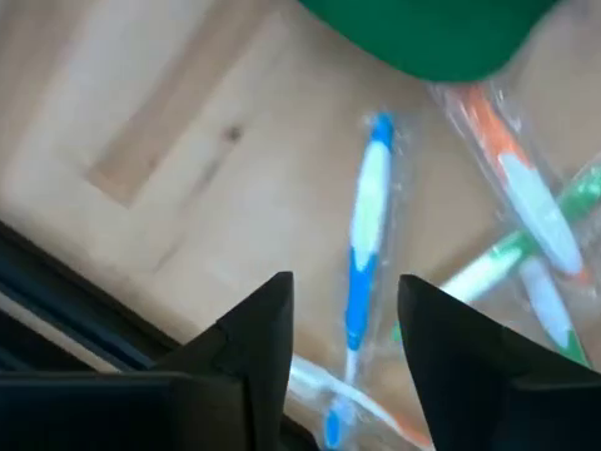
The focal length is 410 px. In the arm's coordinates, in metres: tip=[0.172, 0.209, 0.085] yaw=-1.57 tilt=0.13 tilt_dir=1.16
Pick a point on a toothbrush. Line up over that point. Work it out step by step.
Toothbrush: at (372, 202)
Spot straight below the gripper: (356, 222)
Error right in the picture ≈ 0.007 m
Error up in the picture ≈ 0.009 m
Picture right, in the arm's axes = (cos(yaw), sin(yaw)) = (cos(-1.57), sin(-1.57)) = (0.001, -1.000)
Picture up, in the arm's axes = (-sin(yaw), cos(yaw)) = (1.000, 0.001)
Move = error right × picture right + error up × picture up = 0.007 × (0.001, -1.000) + 0.009 × (1.000, 0.001) = (0.009, -0.007) m
New position = tip + move = (0.172, 0.209) + (0.009, -0.007) = (0.181, 0.202) m
Distance to move = √(0.009² + (-0.007)²) = 0.011 m
Lined up already (within 0.02 m)? 0.011 < 0.02, so yes
